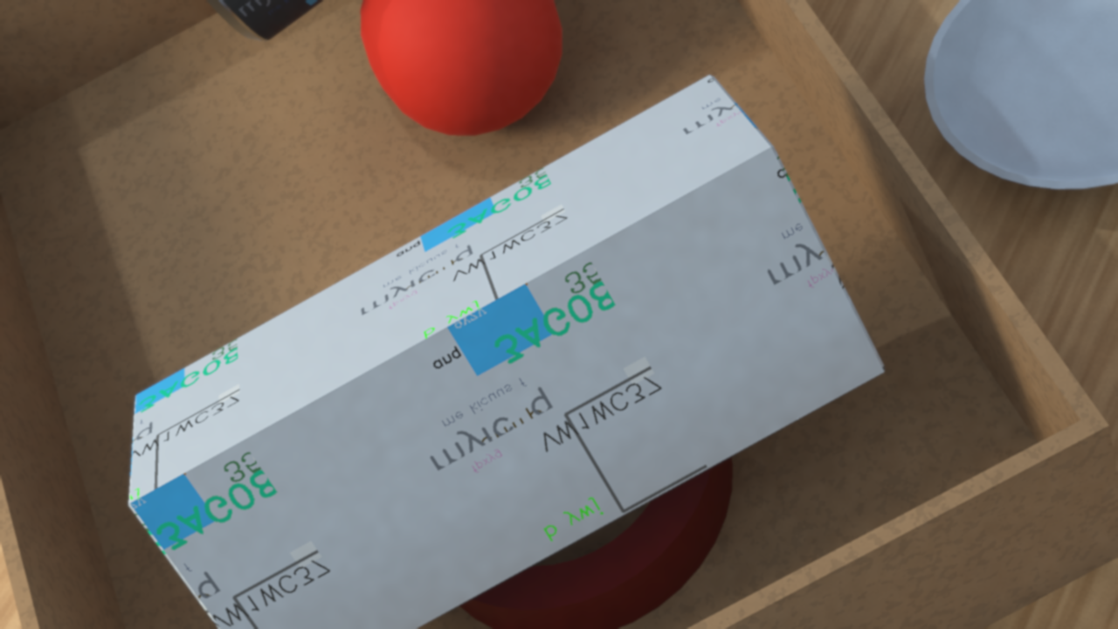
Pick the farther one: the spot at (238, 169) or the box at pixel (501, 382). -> spot at (238, 169)
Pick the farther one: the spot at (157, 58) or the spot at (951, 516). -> spot at (157, 58)
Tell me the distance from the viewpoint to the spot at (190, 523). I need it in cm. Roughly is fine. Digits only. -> 55
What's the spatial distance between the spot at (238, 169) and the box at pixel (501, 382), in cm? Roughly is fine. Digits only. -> 26
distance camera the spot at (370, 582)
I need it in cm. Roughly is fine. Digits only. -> 57
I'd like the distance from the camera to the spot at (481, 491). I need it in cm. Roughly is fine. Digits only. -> 56
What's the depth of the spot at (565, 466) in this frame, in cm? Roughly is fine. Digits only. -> 56
